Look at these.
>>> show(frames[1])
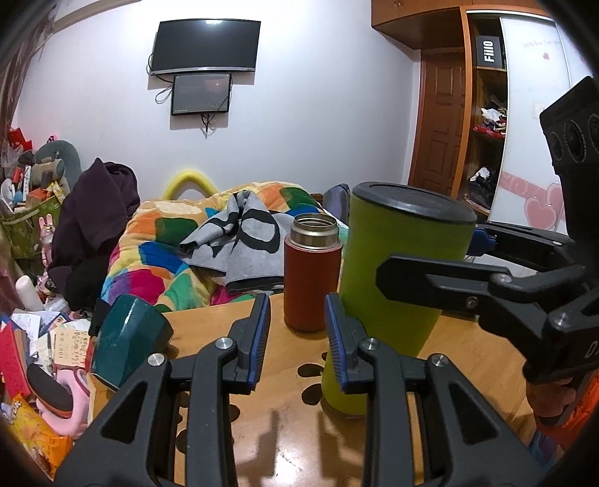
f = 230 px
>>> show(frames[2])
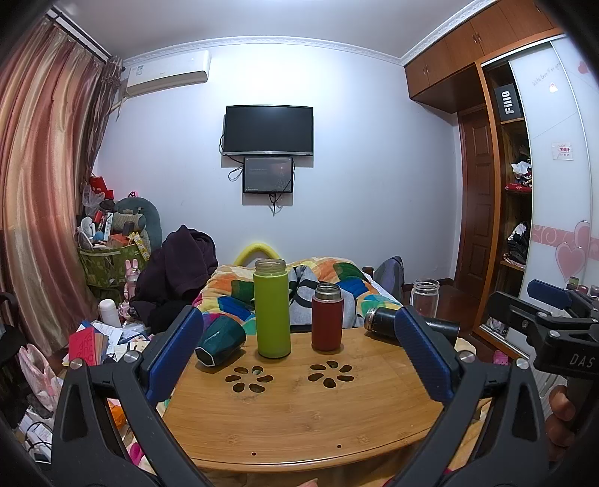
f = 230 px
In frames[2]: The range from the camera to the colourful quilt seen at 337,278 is 108 centimetres.
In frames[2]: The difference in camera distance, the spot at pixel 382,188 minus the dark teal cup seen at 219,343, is 165 centimetres.
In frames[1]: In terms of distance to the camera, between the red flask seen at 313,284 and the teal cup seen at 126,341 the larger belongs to the red flask.
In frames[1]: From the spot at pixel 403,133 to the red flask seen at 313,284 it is 249 centimetres.
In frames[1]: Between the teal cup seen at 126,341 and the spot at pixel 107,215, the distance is 70 centimetres.
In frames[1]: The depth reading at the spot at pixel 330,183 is 201 centimetres.
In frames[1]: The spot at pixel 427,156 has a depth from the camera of 200 centimetres.
